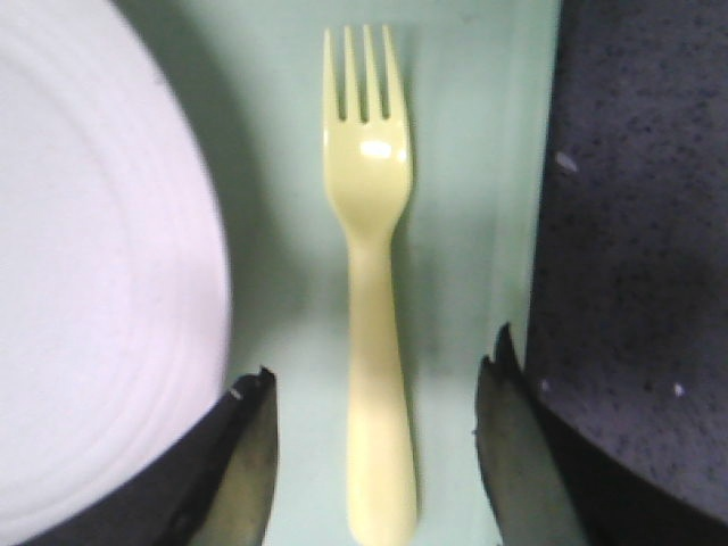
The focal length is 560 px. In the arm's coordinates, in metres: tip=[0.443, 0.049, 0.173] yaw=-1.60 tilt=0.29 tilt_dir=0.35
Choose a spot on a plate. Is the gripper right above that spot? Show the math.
Plate: at (115, 312)
Where the gripper would land: (391, 350)
Offset right in the picture ≈ -0.085 m
Offset up in the picture ≈ 0.012 m
Picture right, in the arm's axes = (cos(yaw), sin(yaw)) = (cos(-1.60), sin(-1.60)) = (-0.029, -1.000)
Picture up, in the arm's axes = (-sin(yaw), cos(yaw)) = (1.000, -0.029)
Move = offset right × picture right + offset up × picture up = -0.085 × (-0.029, -1.000) + 0.012 × (1.000, -0.029) = (0.014, 0.085) m
New position = tip + move = (0.443, 0.049) + (0.014, 0.085) = (0.457, 0.134) m
Length of the move = √(0.014² + 0.085²) = 0.086 m
Lined up (within 0.02 m)? 0.086 ≥ 0.02, so no
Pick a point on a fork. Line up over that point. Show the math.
Fork: at (367, 158)
Where the gripper would land: (391, 350)
Offset right in the picture ≈ -0.005 m
Offset up in the picture ≈ 0.057 m
Picture right, in the arm's axes = (cos(yaw), sin(yaw)) = (cos(-1.60), sin(-1.60)) = (-0.029, -1.000)
Picture up, in the arm's axes = (-sin(yaw), cos(yaw)) = (1.000, -0.029)
Move = offset right × picture right + offset up × picture up = -0.005 × (-0.029, -1.000) + 0.057 × (1.000, -0.029) = (0.057, 0.003) m
New position = tip + move = (0.443, 0.049) + (0.057, 0.003) = (0.500, 0.052) m
Length of the move = √(0.057² + 0.003²) = 0.057 m
Already lined up (within 0.02 m)? 0.057 ≥ 0.02, so no
